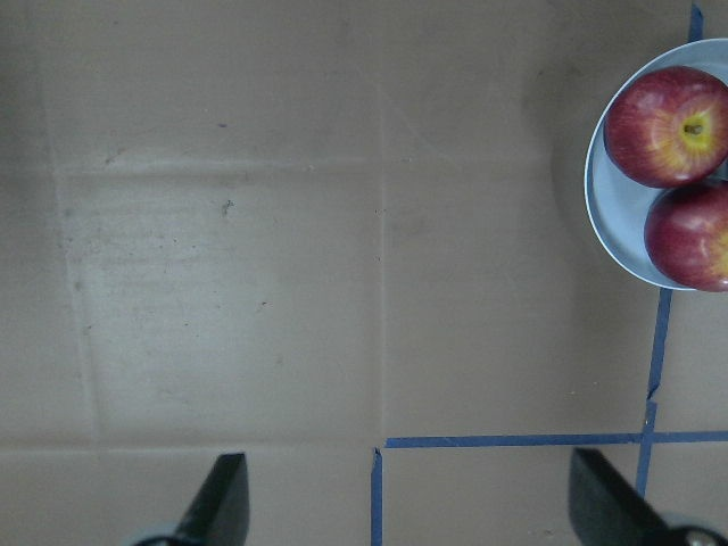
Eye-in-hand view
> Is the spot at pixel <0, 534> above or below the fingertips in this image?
The spot at pixel <0, 534> appears below the fingertips in the image.
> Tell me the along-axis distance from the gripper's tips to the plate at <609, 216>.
255 mm ahead.
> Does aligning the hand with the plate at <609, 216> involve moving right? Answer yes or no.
Yes
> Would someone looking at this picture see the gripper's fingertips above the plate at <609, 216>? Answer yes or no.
No.
